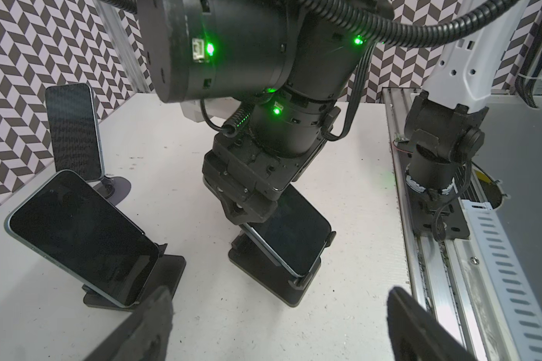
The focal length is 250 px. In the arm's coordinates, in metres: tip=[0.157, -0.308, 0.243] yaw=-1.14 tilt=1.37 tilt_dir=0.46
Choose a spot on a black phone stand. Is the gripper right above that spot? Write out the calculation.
Black phone stand: at (258, 264)
Going straight down, the gripper lands: below the picture
Offset right in the picture ≈ -0.043 m
Offset up in the picture ≈ 0.141 m
Picture right, in the arm's axes = (cos(yaw), sin(yaw)) = (cos(-1.14), sin(-1.14)) = (0.418, -0.909)
Picture up, in the arm's axes = (-sin(yaw), cos(yaw)) = (0.909, 0.418)
Move = offset right × picture right + offset up × picture up = -0.043 × (0.418, -0.909) + 0.141 × (0.909, 0.418) = (0.110, 0.098) m
Goal = tip + move = (0.157, -0.308) + (0.110, 0.098) = (0.267, -0.210) m
Distance to move = √(0.110² + 0.098²) = 0.147 m
Lined up (within 0.02 m)? 0.147 ≥ 0.02, so no
